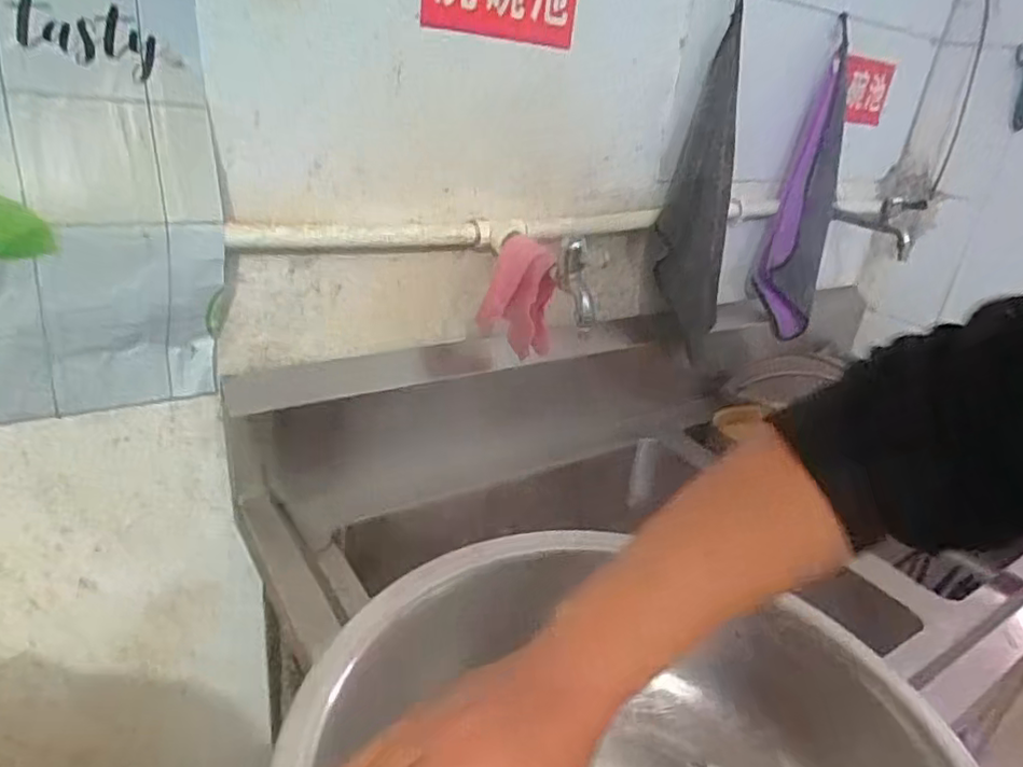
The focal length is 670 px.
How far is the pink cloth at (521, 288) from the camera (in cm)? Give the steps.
Edges: (548, 246), (513, 350)
Actual span ≈ 12.7 cm
Span in the image = √((548 - 513)² + (350 - 246)²) = 110 px
Distance = focal length × actual span / span in the image = 670 × 12.7 / 110 = 77.4 cm
